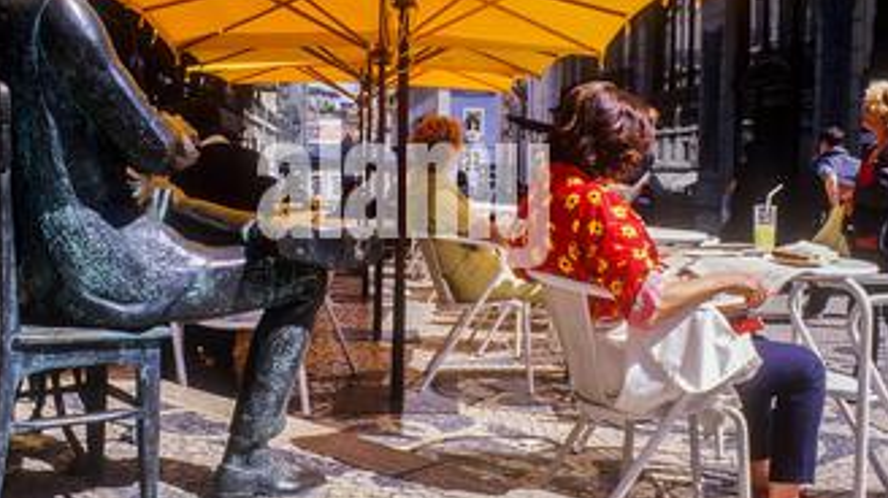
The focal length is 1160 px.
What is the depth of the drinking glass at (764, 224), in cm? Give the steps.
Endpoints: (765, 202), (764, 252)
Physical size ≈ 21.9 cm
Apparent size = sqrt((765 - 764)^2 + (252 - 202)^2) = 50 px
Depth = focal length * physical size / apparent size = 1160 * 21.9 / 50 = 508.1 cm
